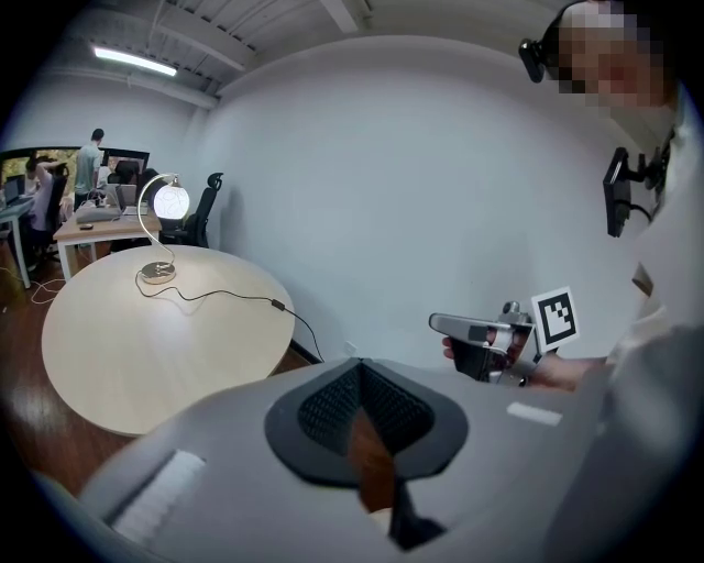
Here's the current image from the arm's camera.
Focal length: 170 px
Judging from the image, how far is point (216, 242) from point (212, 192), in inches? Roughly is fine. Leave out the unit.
25

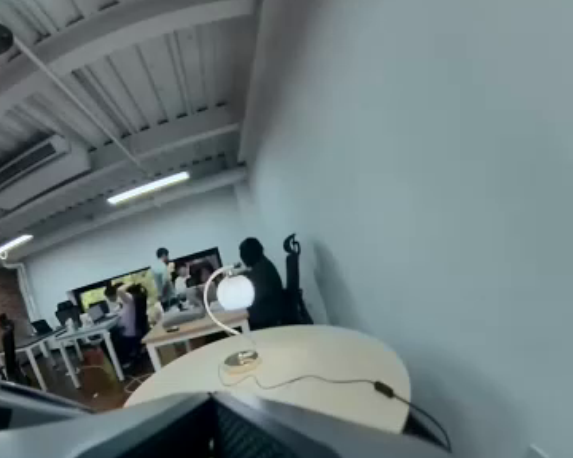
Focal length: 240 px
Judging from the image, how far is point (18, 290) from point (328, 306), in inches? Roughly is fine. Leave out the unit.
240

